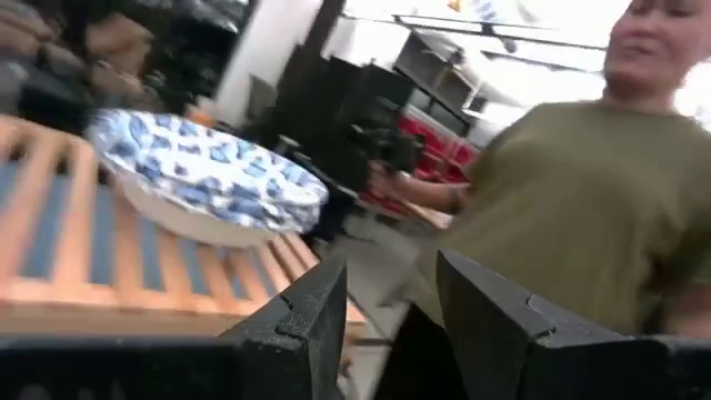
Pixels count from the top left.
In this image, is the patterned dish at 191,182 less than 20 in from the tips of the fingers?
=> Yes.
